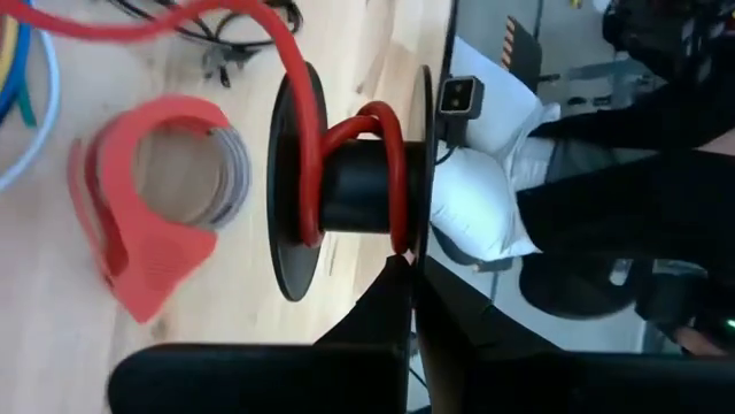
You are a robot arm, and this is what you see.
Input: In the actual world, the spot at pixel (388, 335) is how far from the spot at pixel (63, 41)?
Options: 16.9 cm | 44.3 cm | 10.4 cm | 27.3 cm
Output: 27.3 cm
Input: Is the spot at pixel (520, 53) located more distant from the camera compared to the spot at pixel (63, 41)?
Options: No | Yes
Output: Yes
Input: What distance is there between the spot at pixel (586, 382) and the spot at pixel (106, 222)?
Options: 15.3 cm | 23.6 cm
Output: 23.6 cm
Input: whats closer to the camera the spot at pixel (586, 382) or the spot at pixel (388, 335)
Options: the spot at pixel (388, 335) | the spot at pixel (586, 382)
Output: the spot at pixel (586, 382)
